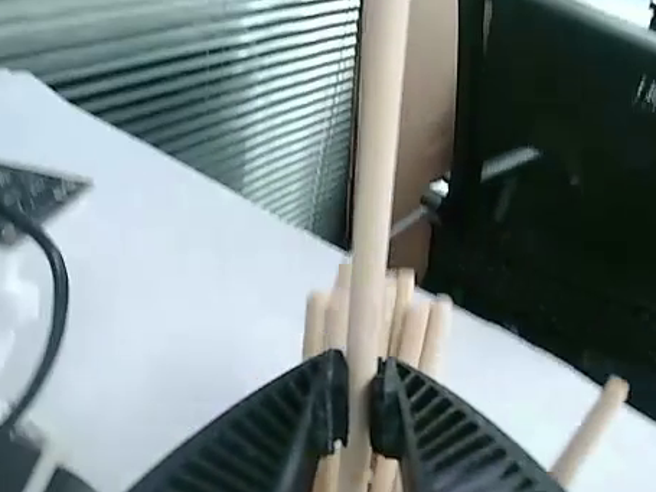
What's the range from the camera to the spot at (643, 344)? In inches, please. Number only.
24.8
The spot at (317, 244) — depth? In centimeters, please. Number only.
50.0
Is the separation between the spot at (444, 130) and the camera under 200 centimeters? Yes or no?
Yes.
